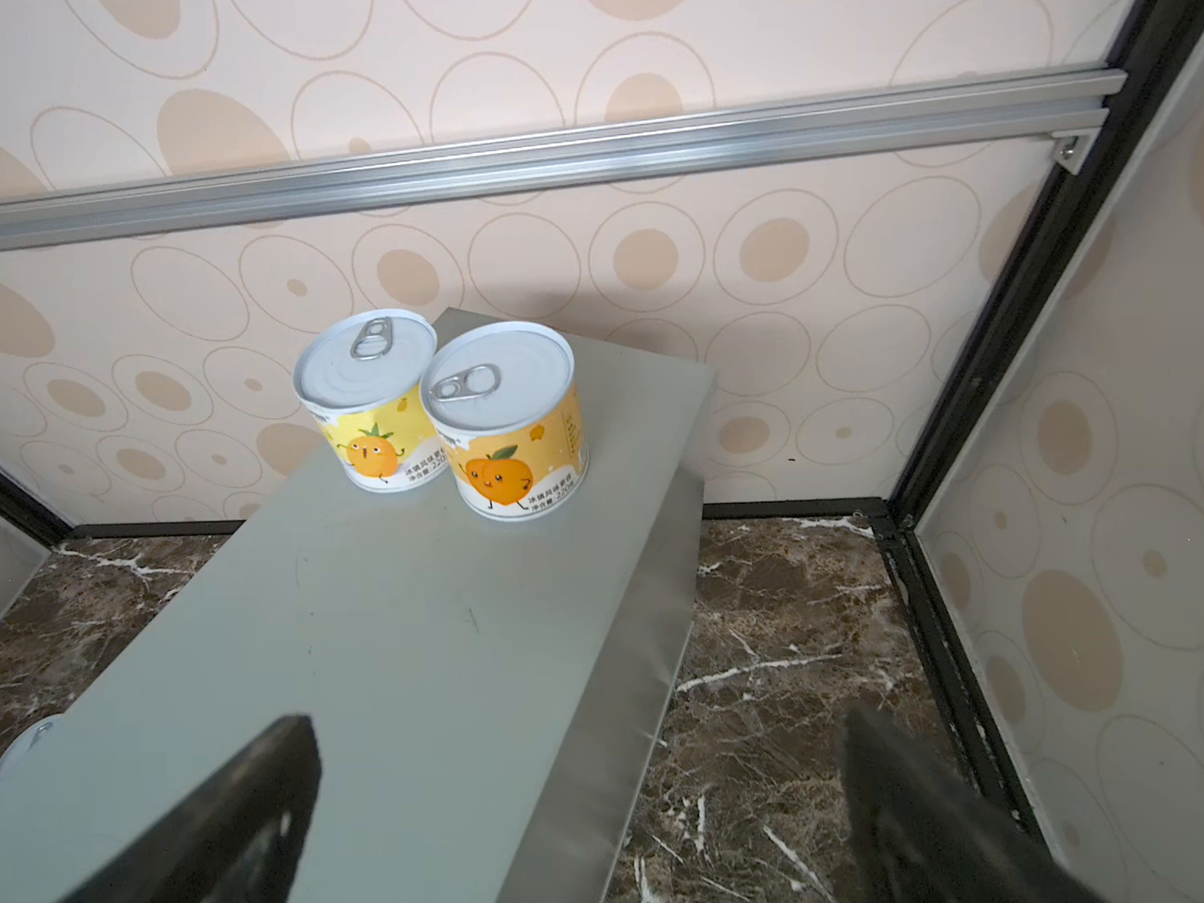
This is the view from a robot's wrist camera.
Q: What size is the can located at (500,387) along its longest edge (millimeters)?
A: 96 millimeters
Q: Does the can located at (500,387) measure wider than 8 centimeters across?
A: no
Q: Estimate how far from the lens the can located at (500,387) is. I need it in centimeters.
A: 25.4 centimeters
